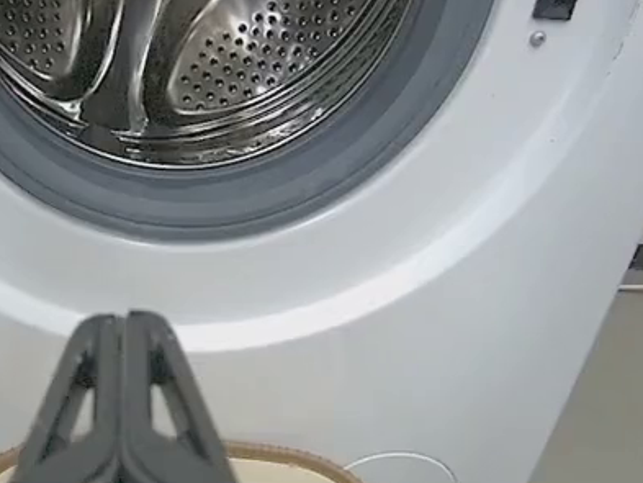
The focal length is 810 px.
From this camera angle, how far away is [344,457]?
62.5 centimetres

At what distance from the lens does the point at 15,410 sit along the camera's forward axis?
0.54 metres

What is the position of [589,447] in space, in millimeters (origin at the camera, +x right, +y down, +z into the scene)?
(279, 222, 916)

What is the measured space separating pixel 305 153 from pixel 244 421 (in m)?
0.20

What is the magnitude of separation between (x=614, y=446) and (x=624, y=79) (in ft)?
1.77

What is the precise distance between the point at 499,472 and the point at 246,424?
210 mm

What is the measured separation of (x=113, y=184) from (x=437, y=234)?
0.22m

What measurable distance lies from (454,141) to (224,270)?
0.17 m

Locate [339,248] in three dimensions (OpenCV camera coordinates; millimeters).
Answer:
(10, 5, 549)

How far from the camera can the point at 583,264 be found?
0.57 metres

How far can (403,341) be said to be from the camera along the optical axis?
57.5 centimetres

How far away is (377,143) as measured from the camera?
0.52 m

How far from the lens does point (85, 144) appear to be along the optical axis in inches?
20.69

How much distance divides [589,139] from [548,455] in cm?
47.4

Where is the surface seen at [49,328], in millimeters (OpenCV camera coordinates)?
(-184, 59, 520)

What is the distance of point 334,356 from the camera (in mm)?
573

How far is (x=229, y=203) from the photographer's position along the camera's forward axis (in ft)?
1.72

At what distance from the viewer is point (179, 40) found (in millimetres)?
801
